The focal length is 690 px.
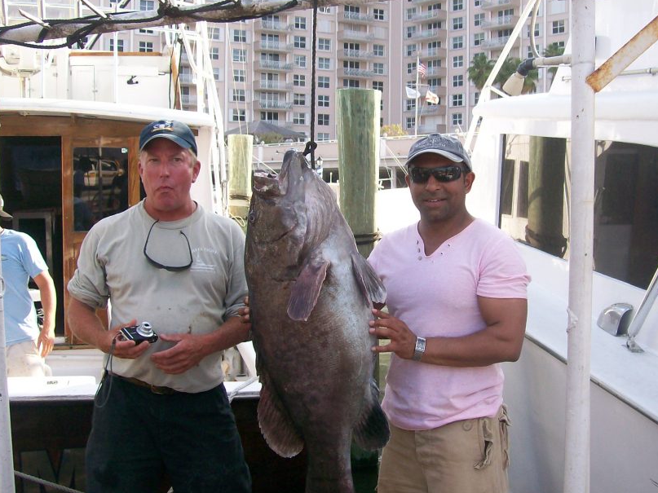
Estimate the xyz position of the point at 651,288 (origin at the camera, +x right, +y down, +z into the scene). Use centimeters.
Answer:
(133, 17, 281)

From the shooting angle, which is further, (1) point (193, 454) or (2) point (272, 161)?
(2) point (272, 161)

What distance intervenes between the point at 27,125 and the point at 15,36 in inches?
177

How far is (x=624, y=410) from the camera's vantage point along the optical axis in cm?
261

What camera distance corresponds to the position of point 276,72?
77.6m

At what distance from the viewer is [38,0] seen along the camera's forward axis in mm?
5797

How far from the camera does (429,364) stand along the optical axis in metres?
2.51

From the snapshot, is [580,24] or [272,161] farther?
[272,161]

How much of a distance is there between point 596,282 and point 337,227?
173cm

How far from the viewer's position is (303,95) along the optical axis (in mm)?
75911

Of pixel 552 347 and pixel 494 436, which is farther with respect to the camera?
pixel 552 347

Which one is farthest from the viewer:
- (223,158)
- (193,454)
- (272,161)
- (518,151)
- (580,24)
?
(272,161)

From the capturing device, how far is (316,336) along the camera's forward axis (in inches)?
93.7

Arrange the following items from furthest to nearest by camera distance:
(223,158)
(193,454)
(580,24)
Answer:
(223,158)
(193,454)
(580,24)

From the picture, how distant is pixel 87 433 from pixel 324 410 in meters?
2.14

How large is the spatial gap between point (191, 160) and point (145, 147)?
7.6 inches

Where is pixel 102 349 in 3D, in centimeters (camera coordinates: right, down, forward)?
(-90, 41, 278)

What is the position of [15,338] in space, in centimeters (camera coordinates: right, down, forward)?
(-241, 71, 544)

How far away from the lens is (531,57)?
5.12 metres

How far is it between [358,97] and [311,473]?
3888 mm

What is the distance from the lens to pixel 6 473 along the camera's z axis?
2.86 meters

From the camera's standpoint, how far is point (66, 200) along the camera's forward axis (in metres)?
6.88

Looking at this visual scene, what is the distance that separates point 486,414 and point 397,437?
14.6 inches
